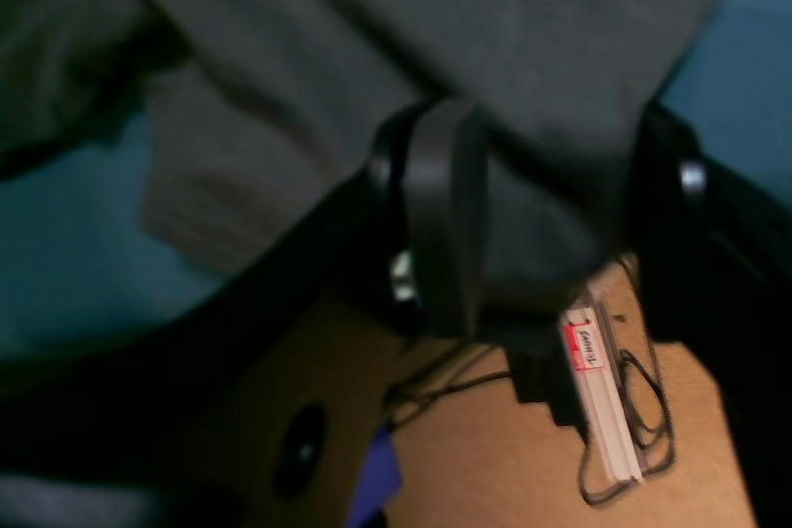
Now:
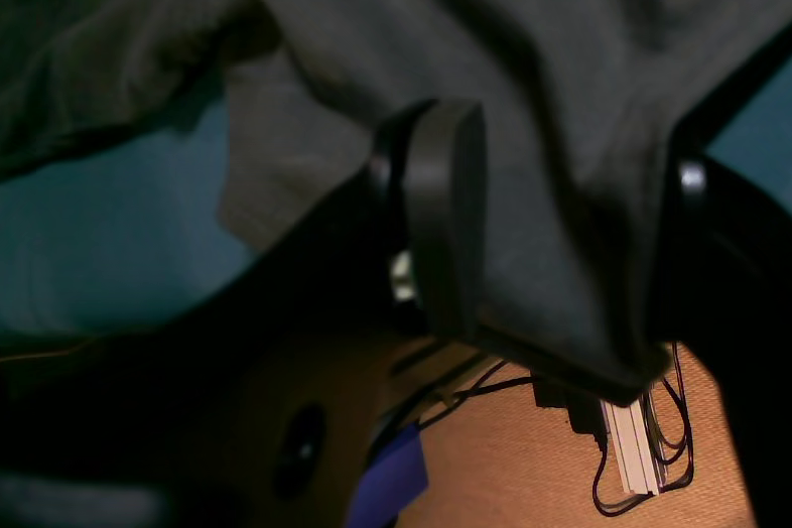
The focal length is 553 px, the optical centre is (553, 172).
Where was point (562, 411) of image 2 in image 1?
[543, 405]
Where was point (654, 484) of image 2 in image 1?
[636, 469]
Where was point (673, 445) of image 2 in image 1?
[652, 430]
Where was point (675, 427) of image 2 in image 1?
[653, 412]
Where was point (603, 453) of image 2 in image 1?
[585, 444]
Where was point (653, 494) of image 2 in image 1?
[636, 479]
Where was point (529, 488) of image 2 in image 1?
[515, 485]
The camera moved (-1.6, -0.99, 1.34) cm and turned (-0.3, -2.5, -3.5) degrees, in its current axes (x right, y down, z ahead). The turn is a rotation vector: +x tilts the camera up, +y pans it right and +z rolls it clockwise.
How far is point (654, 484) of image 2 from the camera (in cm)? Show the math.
In image 1: (636, 469)
Lens distortion: small
With the camera's turn undone = (636, 469) rotated by (0.3, 2.5, 3.5) degrees = (642, 473)
Disparity in x = 642 - 654 = -12 px
Pixels from centre = 642 - 553 = 89 px
Depth = (focal length * move right - pixels from centre * move ahead) / disparity = (553 * (-1.6) - 89 * 1.34) / (-12) = (-884.8 - 119.26) / (-12) = -1004.06 / (-12) = 83.7 cm
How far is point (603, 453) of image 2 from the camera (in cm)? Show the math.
In image 1: (585, 444)
Lens distortion: small
With the camera's turn undone = (585, 444) rotated by (0.3, 2.5, 3.5) degrees = (593, 443)
Disparity in x = 593 - 603 = -10 px
Pixels from centre = 593 - 553 = 40 px
Depth = (focal length * move right - pixels from centre * move ahead) / disparity = (553 * (-1.6) - 40 * 1.34) / (-10) = (-884.8 - 53.6) / (-10) = -938.4 / (-10) = 93.8 cm
